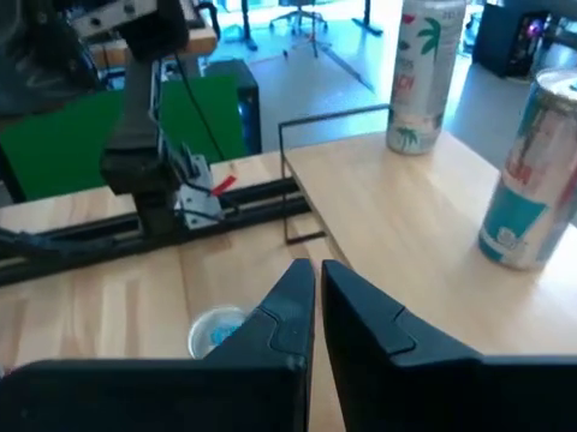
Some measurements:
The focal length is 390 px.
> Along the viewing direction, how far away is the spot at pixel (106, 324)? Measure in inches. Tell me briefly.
Close to 17.7 inches.
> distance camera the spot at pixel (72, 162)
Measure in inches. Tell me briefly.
54.9 inches, roughly.
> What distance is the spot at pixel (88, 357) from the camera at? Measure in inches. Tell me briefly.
16.4 inches.
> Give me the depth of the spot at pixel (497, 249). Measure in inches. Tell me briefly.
11.5 inches from the camera.
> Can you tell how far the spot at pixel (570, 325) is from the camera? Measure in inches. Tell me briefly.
Estimated at 10.1 inches.
